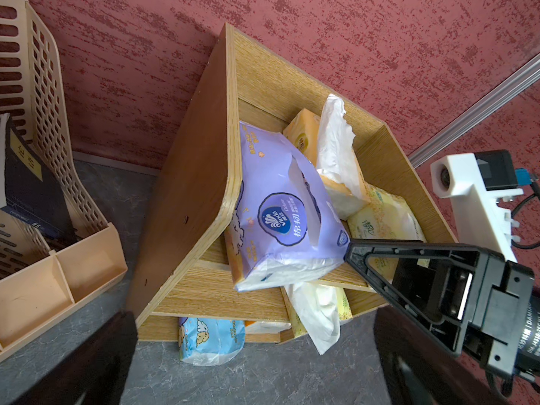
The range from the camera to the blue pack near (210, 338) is 42.1 cm.
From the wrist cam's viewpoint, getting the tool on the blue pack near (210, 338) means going down.
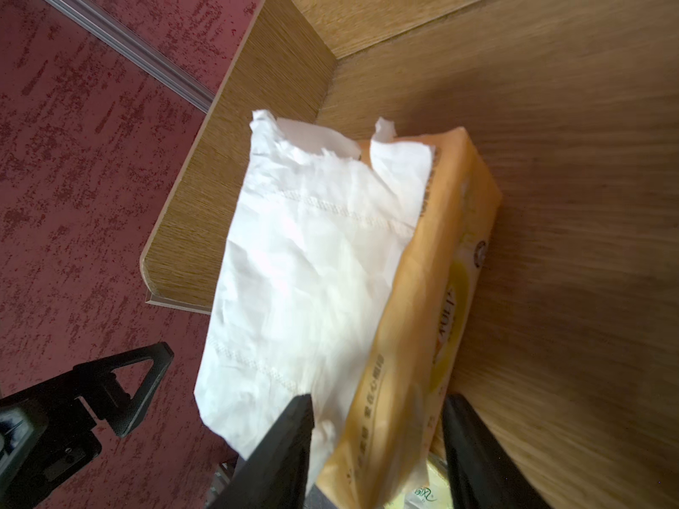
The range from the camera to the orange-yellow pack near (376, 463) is 9.1 cm.
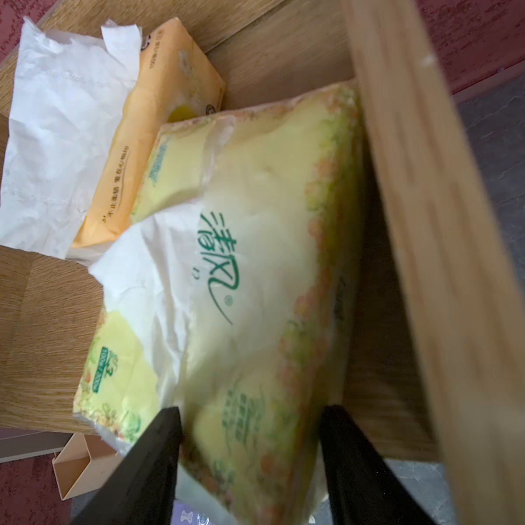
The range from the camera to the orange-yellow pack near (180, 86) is 15.9 cm.
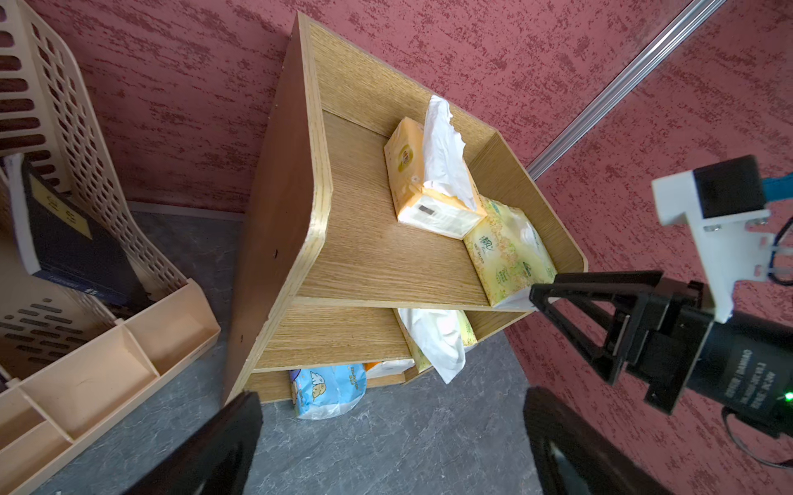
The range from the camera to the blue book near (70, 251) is 29.9 cm.
